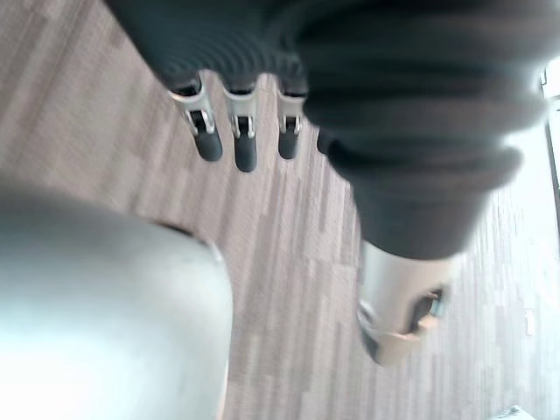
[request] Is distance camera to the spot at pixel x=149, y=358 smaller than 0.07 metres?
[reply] Nope
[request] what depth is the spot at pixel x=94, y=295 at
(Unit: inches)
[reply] 4.3
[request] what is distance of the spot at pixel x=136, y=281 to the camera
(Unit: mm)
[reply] 123
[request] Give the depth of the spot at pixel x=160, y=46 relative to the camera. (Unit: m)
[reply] 0.078
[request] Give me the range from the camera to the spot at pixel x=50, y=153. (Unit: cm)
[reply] 46.6
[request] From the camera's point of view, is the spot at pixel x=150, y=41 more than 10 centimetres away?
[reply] Nope
